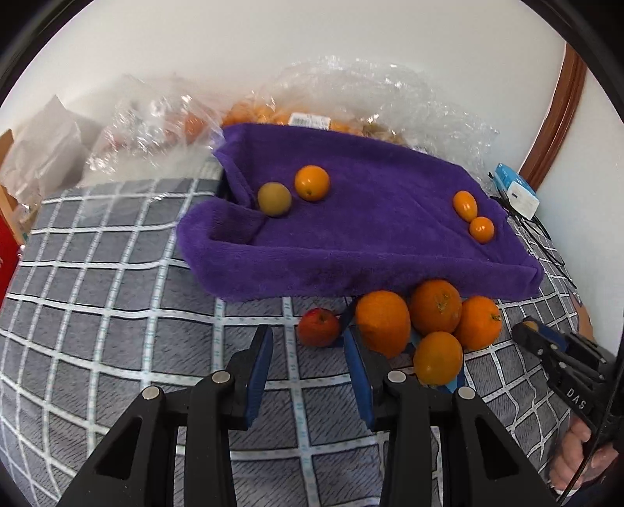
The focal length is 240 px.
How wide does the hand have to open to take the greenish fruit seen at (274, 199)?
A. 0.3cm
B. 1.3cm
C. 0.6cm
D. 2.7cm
D. 2.7cm
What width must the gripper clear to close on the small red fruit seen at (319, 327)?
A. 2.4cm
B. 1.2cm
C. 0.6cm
A. 2.4cm
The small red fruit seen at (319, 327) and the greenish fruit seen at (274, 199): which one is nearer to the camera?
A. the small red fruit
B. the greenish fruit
A. the small red fruit
